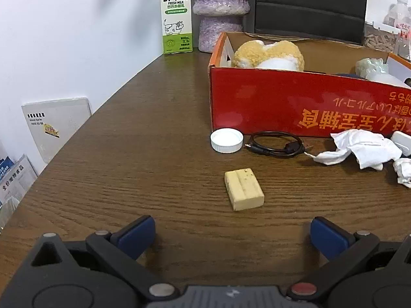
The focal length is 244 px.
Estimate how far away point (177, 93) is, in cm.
34.0
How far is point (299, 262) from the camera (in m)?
0.137
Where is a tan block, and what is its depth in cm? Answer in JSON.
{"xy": [244, 190], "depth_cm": 17.0}
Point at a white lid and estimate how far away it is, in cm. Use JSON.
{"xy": [226, 140], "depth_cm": 22.4}
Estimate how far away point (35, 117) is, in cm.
78.6
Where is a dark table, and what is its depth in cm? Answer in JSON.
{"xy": [138, 150], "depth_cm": 22.8}
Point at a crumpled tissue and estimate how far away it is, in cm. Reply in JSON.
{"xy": [363, 147], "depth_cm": 19.2}
